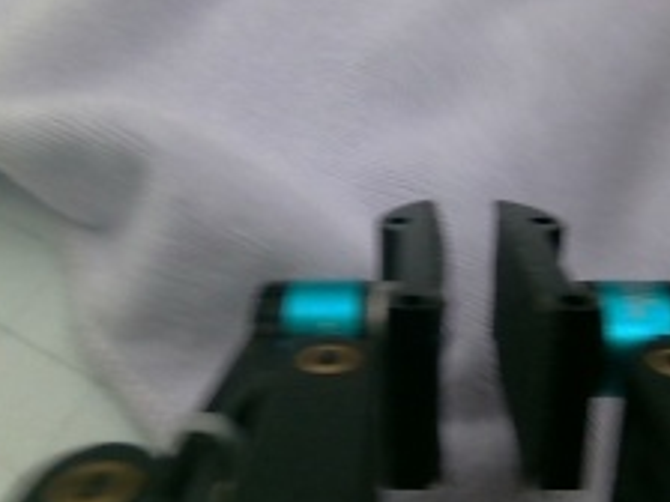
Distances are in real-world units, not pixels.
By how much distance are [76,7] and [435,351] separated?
0.411 ft

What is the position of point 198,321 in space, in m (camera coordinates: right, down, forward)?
(-0.024, 0.012, 0.118)

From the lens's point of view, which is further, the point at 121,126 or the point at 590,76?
the point at 590,76

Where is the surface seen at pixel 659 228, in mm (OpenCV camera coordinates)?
(73, -5, 140)

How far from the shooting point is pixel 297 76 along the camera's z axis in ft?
0.52

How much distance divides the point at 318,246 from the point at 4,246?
0.08 meters

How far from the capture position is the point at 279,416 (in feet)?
0.21

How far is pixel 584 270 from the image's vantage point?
135mm

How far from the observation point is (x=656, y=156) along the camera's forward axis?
152mm

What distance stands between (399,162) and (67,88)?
0.07 m

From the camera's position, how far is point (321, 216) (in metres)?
0.12

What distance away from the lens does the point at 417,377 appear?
0.261 feet

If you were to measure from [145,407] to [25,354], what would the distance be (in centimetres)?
4.3

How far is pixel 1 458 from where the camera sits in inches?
5.03

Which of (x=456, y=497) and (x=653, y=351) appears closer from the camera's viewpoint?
(x=653, y=351)

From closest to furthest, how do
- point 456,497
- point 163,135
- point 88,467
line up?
point 88,467 < point 456,497 < point 163,135

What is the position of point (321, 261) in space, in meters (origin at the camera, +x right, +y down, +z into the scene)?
(-0.002, 0.002, 0.120)

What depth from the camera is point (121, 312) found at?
116 millimetres

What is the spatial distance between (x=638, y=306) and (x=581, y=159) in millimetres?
78

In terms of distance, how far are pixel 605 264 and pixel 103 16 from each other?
129 millimetres

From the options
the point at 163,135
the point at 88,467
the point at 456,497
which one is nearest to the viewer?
the point at 88,467

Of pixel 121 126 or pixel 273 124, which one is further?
pixel 273 124

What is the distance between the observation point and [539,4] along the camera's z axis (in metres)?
0.17
